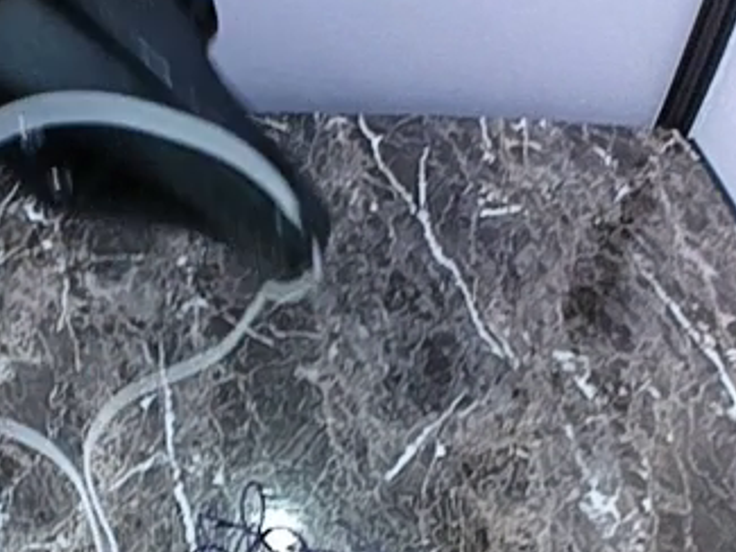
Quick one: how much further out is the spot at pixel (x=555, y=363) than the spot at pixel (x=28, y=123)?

414 millimeters

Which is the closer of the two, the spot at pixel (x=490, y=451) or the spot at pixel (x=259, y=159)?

The spot at pixel (x=259, y=159)

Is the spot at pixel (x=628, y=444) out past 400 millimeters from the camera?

Yes

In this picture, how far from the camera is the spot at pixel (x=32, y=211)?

569 millimeters

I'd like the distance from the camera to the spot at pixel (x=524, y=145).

712 millimeters

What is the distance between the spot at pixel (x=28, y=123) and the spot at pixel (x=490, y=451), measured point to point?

408 millimeters

